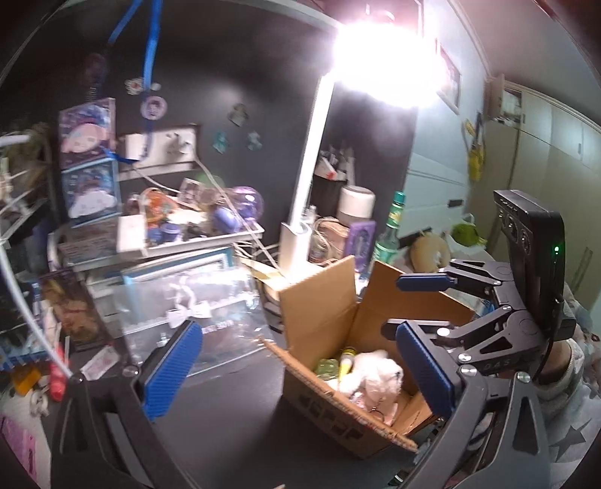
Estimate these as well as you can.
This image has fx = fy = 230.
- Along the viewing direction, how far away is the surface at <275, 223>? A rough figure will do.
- 62 centimetres
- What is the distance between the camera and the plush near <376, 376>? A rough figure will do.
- 25 centimetres
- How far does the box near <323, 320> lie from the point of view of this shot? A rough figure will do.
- 27 centimetres
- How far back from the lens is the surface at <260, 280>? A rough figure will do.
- 44 centimetres
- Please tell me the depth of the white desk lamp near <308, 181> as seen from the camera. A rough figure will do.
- 43 centimetres
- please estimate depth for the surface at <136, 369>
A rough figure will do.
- 6 centimetres
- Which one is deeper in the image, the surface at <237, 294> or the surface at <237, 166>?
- The surface at <237, 166>
